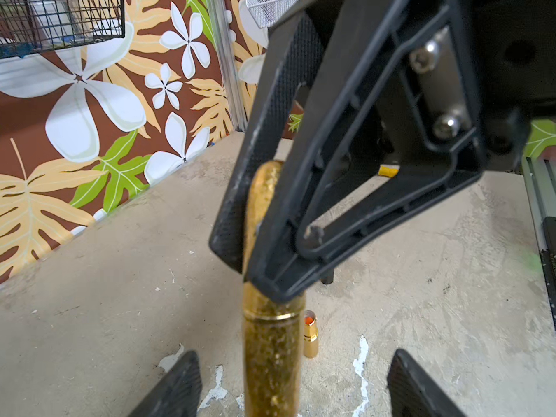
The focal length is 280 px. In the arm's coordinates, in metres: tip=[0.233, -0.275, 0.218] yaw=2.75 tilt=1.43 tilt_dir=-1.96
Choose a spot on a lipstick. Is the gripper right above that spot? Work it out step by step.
Lipstick: at (271, 368)
Going straight down, the gripper lands at: (298, 365)
Gap right in the picture ≈ -0.007 m
Gap up in the picture ≈ -0.009 m
Picture right, in the arm's axes = (cos(yaw), sin(yaw)) = (cos(2.75), sin(2.75)) = (-0.924, 0.382)
Picture up, in the arm's axes = (-sin(yaw), cos(yaw)) = (-0.382, -0.924)
Move = gap right × picture right + gap up × picture up = -0.007 × (-0.924, 0.382) + (-0.009) × (-0.382, -0.924) = (0.010, 0.006) m
New position = tip + move = (0.233, -0.275) + (0.010, 0.006) = (0.243, -0.269) m
Length of the move = √(0.010² + 0.006²) = 0.012 m
Lined up (within 0.02 m)? 0.012 < 0.02, so yes
